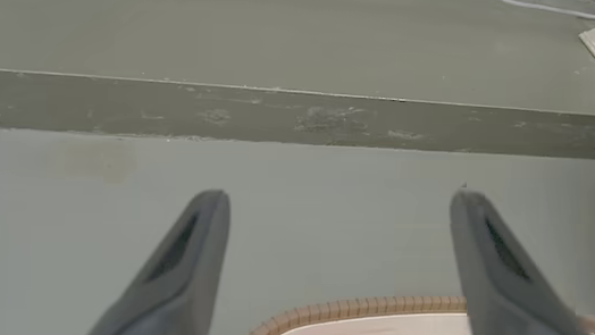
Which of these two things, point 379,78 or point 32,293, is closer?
point 32,293

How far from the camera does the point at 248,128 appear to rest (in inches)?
24.36

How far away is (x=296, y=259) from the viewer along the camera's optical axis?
527mm

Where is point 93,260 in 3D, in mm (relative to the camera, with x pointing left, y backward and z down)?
(180, -496, 82)

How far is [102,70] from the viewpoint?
0.571m

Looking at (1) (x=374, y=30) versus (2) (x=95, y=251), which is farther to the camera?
(1) (x=374, y=30)

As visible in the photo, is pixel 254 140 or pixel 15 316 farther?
pixel 254 140

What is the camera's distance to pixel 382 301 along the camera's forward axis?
1.149ft

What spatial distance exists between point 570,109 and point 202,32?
44.4 centimetres

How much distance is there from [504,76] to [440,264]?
10.76 inches

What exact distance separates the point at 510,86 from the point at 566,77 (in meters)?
0.096

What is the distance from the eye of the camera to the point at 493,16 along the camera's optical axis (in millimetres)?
791

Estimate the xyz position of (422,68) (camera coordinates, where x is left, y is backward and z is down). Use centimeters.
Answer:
(-15.2, -66.5, -12.0)

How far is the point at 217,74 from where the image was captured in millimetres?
595

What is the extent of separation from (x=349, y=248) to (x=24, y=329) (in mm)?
291

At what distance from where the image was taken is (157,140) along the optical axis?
611 mm

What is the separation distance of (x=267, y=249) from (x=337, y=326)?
0.186 m

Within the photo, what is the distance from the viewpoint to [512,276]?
0.254 feet

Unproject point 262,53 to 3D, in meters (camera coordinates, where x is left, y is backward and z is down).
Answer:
(0.039, -0.637, -0.130)

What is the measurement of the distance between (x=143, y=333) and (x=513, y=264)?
0.053 metres

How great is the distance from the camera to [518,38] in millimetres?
757
